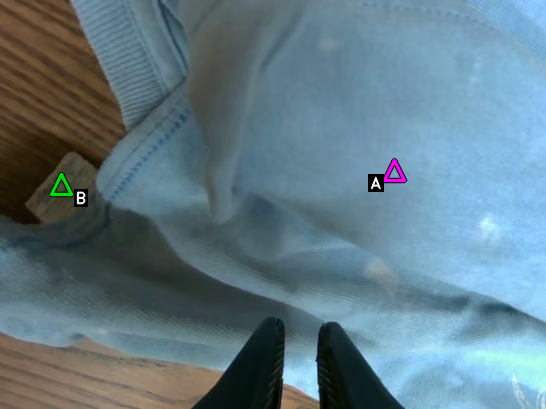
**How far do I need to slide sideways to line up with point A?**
right 0.030 m

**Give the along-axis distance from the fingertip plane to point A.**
about 0.041 m

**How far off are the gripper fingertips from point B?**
about 0.090 m

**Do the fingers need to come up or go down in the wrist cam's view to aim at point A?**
up

